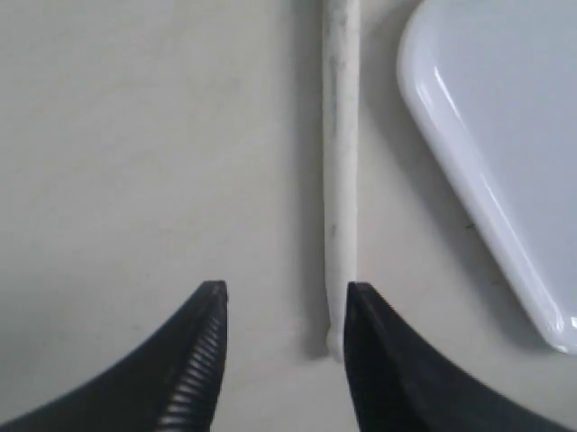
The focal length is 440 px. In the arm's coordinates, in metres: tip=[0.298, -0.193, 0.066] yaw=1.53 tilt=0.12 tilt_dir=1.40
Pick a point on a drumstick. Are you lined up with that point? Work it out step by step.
Drumstick: at (341, 22)
Spot straight below the gripper: (269, 204)
Error right in the image ≈ 0.027 m
Error up in the image ≈ 0.073 m
Image right, in the arm's axes = (cos(yaw), sin(yaw)) = (cos(1.53), sin(1.53)) = (0.041, 0.999)
Image up, in the arm's axes = (-sin(yaw), cos(yaw)) = (-0.999, 0.041)
Move = error right × image right + error up × image up = 0.027 × (0.041, 0.999) + 0.073 × (-0.999, 0.041) = (-0.072, 0.030) m
New position = tip + move = (0.298, -0.193) + (-0.072, 0.030) = (0.226, -0.163) m
Length of the move = √((-0.072)² + 0.030²) = 0.078 m
Lined up (within 0.02 m)? 0.078 ≥ 0.02, so no
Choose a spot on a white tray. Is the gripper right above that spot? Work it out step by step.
White tray: at (488, 67)
Spot straight below the gripper: (269, 204)
Error right in the image ≈ 0.088 m
Error up in the image ≈ 0.057 m
Image right, in the arm's axes = (cos(yaw), sin(yaw)) = (cos(1.53), sin(1.53)) = (0.041, 0.999)
Image up, in the arm's axes = (-sin(yaw), cos(yaw)) = (-0.999, 0.041)
Move = error right × image right + error up × image up = 0.088 × (0.041, 0.999) + 0.057 × (-0.999, 0.041) = (-0.053, 0.090) m
New position = tip + move = (0.298, -0.193) + (-0.053, 0.090) = (0.245, -0.103) m
Length of the move = √((-0.053)² + 0.090²) = 0.104 m
Lined up (within 0.02 m)? 0.104 ≥ 0.02, so no
